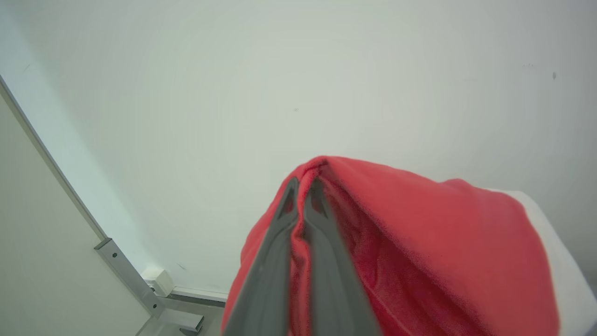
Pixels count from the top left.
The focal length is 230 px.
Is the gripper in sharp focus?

No, the gripper looks blurry.

What depth would a depth sensor at the camera report for point x=167, y=85?

17.9 in

is the pale wall located at x=232, y=93 closer than 35 in to the camera

Yep

Tell me the distance from the camera to point x=475, y=179.

13.8 in

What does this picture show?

A dark gripper is holding up a piece of red cloth-like material in front of a pale wall, with something white behind the red material and a metal frame at the lower left.

Of point x=152, y=145 and point x=122, y=29, which lies nearer to the camera?

Point x=122, y=29

